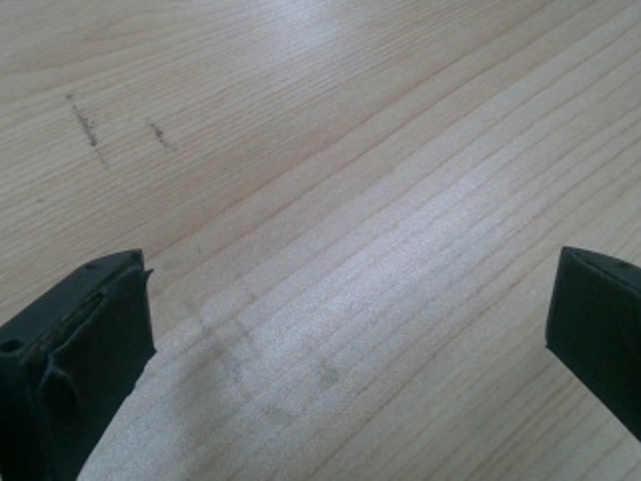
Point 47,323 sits 6.2cm from the camera.
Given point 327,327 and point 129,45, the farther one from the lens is point 129,45.
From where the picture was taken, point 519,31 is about 18.0cm away.
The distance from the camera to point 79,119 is 15.6cm.
